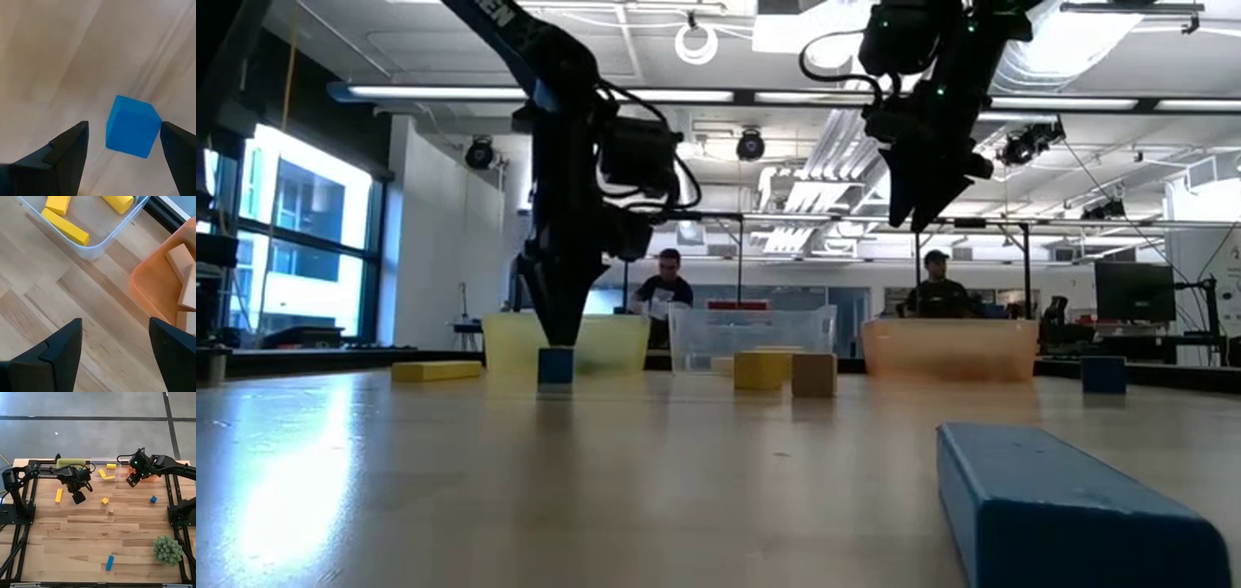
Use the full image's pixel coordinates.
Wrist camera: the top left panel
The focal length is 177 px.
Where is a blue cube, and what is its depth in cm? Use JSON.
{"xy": [133, 126], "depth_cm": 10.9}
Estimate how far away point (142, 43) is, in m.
0.121
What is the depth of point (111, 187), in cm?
15.8
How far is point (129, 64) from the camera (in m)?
0.126
